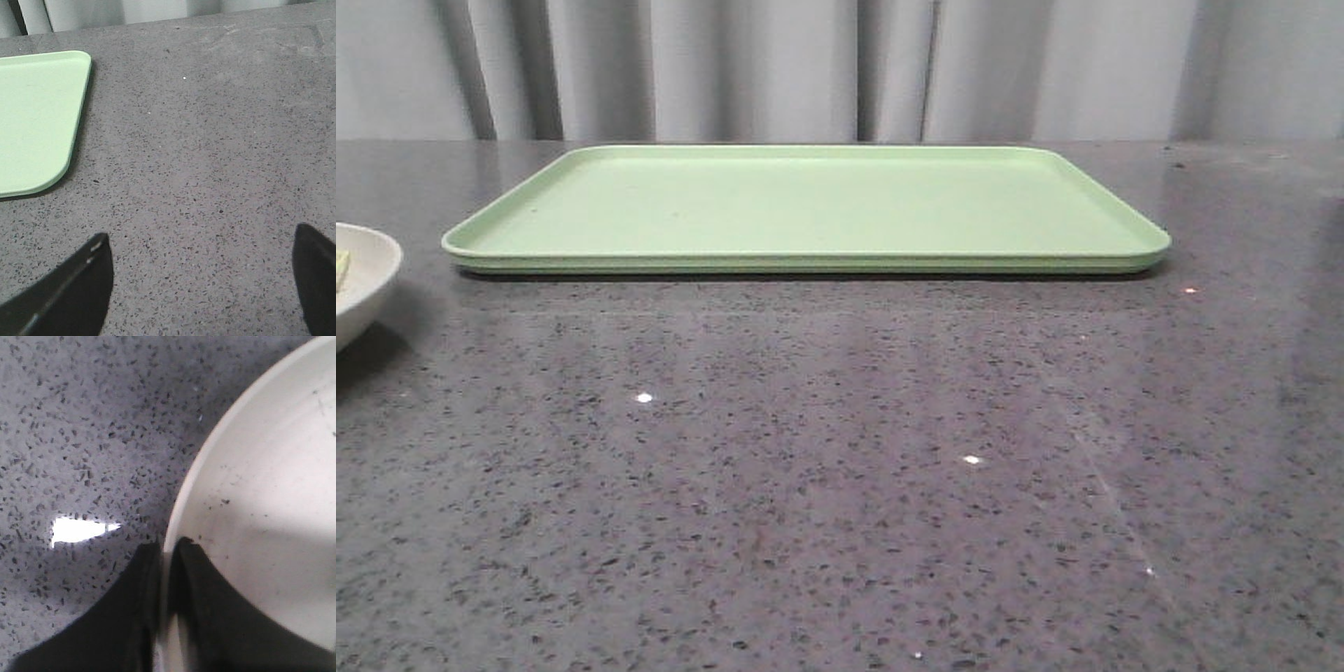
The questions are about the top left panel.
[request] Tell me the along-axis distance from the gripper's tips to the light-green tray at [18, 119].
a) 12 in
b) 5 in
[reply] a
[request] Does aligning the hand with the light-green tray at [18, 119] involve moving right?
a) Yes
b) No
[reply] b
